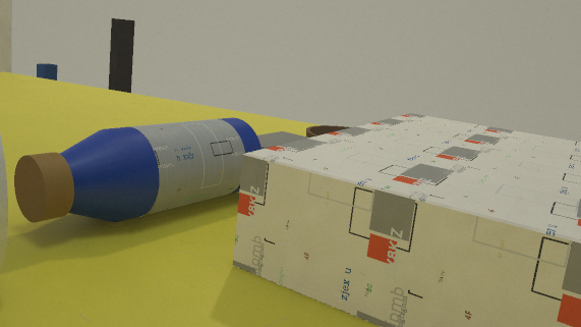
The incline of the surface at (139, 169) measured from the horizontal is 69°.
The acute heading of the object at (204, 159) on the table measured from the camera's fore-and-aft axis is 36°.
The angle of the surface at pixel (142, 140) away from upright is 59°.
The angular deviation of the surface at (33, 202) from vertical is 0°.
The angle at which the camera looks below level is 14°.
